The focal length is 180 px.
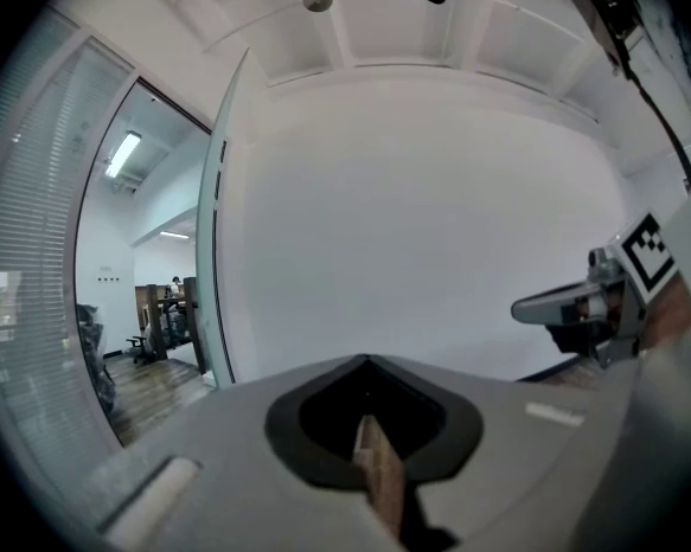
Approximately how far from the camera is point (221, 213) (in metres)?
1.087

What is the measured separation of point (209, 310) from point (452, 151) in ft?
6.578

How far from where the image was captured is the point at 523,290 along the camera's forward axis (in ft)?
3.047

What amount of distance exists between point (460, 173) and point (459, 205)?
25.6cm

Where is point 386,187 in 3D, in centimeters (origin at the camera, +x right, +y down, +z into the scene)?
(27.5, -59.6, 109.7)

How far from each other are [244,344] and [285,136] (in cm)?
169.8

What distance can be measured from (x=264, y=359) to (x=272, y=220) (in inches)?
41.68

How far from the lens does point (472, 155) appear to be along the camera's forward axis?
97.6cm

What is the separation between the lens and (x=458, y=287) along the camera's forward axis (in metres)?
1.023

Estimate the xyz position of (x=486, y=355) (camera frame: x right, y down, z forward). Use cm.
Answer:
(97.5, 57.7, 98.3)

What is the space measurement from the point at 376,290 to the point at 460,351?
717 mm

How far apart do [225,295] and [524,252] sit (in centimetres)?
212.9

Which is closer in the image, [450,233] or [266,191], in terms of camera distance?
[450,233]

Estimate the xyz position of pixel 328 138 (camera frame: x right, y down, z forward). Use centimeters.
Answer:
(-14.4, -107.3, 116.8)

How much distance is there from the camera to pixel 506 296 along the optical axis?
957 mm

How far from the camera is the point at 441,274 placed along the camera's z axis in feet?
3.420

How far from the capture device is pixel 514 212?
92.9 centimetres

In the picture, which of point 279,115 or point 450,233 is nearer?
point 450,233

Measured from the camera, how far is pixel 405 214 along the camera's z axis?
42.43 inches

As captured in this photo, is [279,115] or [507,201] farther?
[279,115]

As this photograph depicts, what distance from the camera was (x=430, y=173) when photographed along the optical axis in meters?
1.040
